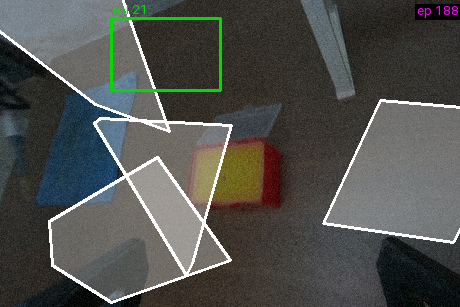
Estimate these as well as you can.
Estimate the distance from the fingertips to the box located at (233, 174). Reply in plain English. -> The gap is 27.5 cm.
